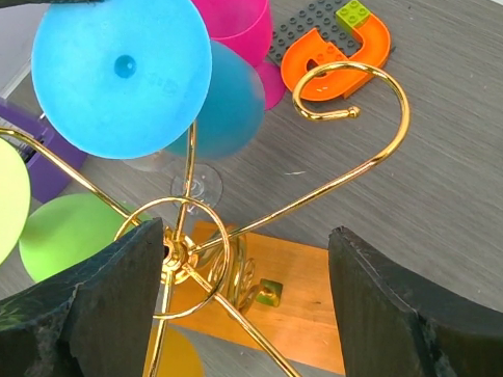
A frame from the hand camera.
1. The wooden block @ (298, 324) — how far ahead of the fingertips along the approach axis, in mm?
104 mm
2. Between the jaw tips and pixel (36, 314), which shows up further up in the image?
The jaw tips
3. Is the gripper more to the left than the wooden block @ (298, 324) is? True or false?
True
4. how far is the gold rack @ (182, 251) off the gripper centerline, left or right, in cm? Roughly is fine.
Left 3 cm
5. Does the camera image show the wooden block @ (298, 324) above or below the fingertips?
Below
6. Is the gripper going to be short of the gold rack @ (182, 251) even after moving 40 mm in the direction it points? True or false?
False
